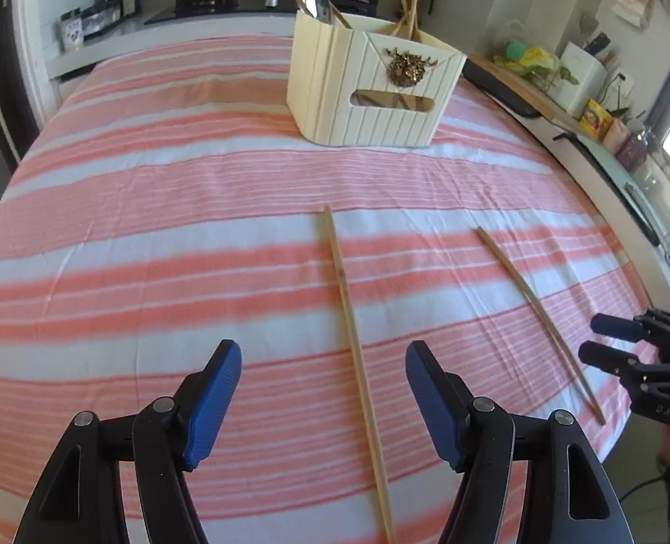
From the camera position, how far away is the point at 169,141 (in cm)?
24.3

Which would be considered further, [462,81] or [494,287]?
[462,81]

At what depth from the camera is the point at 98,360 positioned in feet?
0.428

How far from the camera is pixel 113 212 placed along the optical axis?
18.8cm

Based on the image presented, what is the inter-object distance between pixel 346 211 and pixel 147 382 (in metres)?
0.187

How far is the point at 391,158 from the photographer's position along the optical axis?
0.289 metres

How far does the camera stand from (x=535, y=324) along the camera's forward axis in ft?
0.693

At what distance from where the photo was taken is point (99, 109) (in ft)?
0.866

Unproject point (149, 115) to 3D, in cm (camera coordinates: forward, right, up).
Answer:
(26.5, -21.6, 18.5)

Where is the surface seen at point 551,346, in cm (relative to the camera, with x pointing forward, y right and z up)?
(20.1, 18.8, -6.5)

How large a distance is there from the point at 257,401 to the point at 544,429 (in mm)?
134

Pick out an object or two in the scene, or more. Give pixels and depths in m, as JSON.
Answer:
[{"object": "pink-striped tablecloth", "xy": [131, 238], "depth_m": 0.180}, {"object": "counter", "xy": [542, 102], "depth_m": 0.445}, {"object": "cream utensil holder", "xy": [372, 94], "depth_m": 0.244}]

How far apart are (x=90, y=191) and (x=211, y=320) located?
180 millimetres

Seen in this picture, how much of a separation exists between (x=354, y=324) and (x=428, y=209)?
0.139m

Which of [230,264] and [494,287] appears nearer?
[230,264]

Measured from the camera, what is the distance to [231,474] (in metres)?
0.119

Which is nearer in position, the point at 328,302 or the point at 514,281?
the point at 328,302

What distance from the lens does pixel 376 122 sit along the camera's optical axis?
270 mm
